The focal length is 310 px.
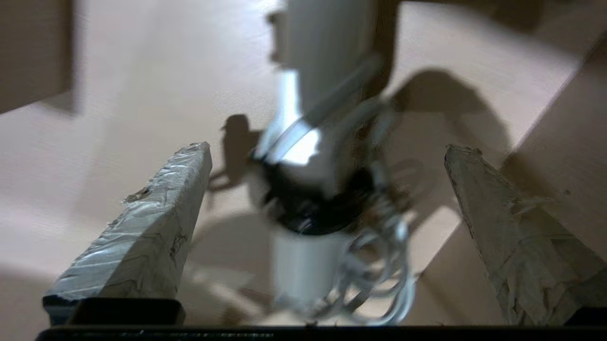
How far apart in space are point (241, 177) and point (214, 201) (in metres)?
0.022

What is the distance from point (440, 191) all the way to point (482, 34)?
0.237 ft

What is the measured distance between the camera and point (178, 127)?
14.3 cm

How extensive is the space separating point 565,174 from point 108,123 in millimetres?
203

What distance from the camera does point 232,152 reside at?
148 millimetres

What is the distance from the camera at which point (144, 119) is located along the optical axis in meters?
0.142

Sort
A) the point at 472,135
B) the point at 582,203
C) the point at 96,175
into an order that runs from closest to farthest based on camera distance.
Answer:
1. the point at 582,203
2. the point at 472,135
3. the point at 96,175

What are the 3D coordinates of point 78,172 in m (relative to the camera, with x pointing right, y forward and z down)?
(-0.118, 0.158, 0.000)

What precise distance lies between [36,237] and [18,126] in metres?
0.074

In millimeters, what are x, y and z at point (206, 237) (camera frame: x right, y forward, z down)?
(-56, 174, 37)

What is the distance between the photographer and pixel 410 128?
13.7 centimetres

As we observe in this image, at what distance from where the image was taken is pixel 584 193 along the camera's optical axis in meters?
0.115

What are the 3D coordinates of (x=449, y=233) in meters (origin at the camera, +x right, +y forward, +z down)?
(0.079, 0.164, 0.033)

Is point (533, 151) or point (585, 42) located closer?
point (585, 42)

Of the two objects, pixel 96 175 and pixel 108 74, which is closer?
pixel 108 74

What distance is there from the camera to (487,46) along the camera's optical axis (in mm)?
119

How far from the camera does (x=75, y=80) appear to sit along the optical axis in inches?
5.33

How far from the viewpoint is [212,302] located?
0.657 feet

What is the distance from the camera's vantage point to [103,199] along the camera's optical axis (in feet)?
0.543

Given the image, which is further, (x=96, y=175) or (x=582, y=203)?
(x=96, y=175)

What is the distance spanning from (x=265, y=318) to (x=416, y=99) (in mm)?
169

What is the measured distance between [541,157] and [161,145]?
0.177 meters

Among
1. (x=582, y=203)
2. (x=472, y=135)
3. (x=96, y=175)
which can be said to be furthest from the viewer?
(x=96, y=175)
